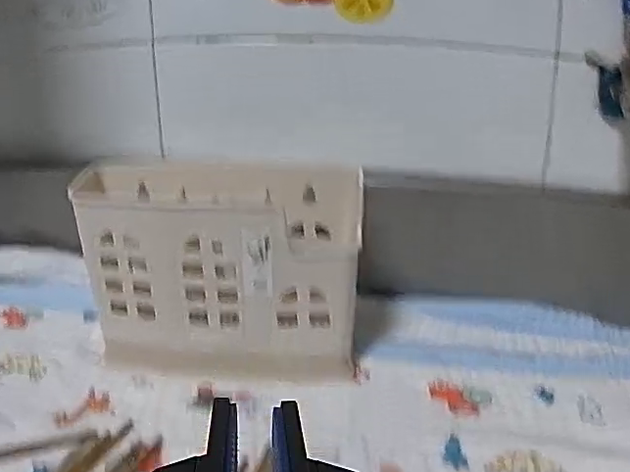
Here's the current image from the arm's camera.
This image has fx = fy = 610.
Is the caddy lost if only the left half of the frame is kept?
No
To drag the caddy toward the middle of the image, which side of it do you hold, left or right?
Right
